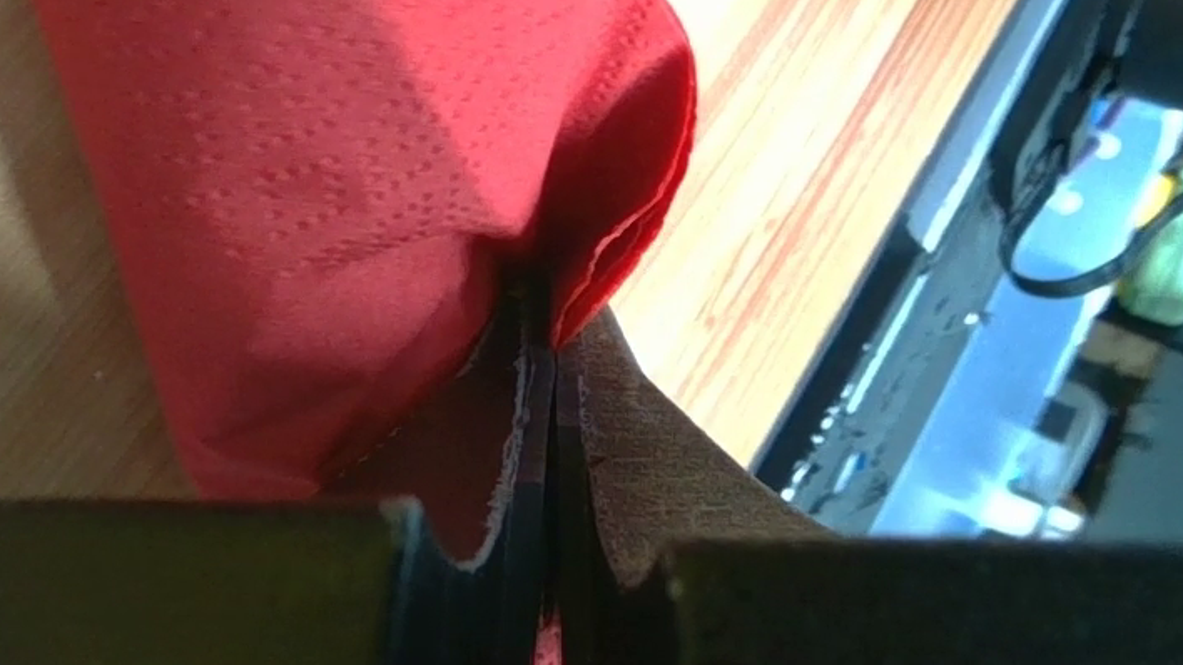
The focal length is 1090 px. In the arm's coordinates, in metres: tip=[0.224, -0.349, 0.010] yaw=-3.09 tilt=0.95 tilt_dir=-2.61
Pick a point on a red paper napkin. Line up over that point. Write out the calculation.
Red paper napkin: at (368, 42)
Where the gripper would land: (521, 299)
Error right in the picture: about -0.040 m
Error up in the picture: about 0.055 m
Picture right, in the arm's axes = (cos(yaw), sin(yaw)) = (cos(-3.09), sin(-3.09)) = (-0.999, -0.052)
Picture up, in the arm's axes = (-sin(yaw), cos(yaw)) = (0.052, -0.999)
Move = error right * picture right + error up * picture up = -0.040 * (-0.999, -0.052) + 0.055 * (0.052, -0.999) = (0.043, -0.053) m
Goal = tip + move = (0.224, -0.349) + (0.043, -0.053) = (0.267, -0.402) m
Distance to move = sqrt(0.043^2 + (-0.053)^2) = 0.068 m
Lined up before the move (within 0.02 m)? 0.068 >= 0.02, so no
